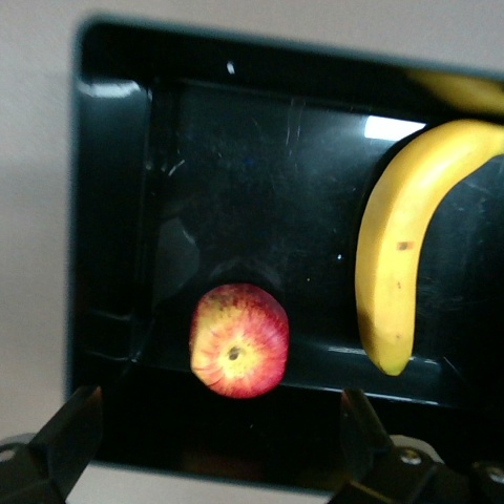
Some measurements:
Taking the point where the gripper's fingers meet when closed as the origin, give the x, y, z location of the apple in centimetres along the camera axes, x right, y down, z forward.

(0.6, -1.4, 8.5)

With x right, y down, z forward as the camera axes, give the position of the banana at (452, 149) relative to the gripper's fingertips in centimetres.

(13.5, -12.7, 8.2)

